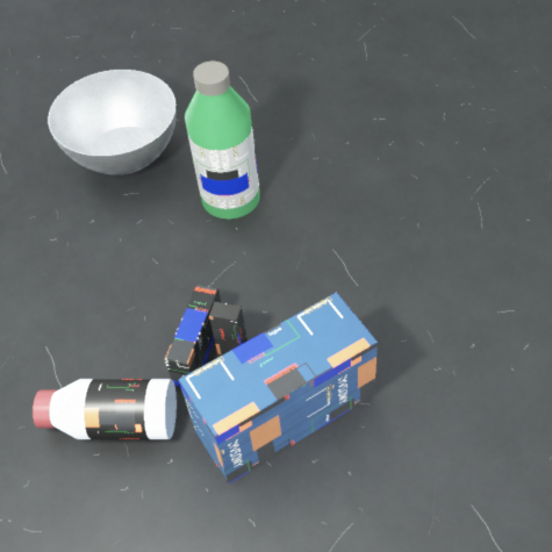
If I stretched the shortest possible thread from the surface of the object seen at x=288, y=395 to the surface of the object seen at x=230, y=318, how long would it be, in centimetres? 3.7
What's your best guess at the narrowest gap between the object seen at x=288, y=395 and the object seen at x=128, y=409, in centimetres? 1.7
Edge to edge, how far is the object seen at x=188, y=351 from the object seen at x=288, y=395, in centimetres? 3.3
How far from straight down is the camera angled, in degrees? 37
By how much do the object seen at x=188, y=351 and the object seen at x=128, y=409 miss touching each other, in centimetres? 0.9
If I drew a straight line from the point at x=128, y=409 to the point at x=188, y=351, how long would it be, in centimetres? 6.7
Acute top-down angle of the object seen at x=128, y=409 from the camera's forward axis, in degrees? 82
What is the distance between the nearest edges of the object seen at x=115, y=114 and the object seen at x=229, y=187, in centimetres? 4.1
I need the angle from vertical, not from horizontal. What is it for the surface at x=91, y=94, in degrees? 19
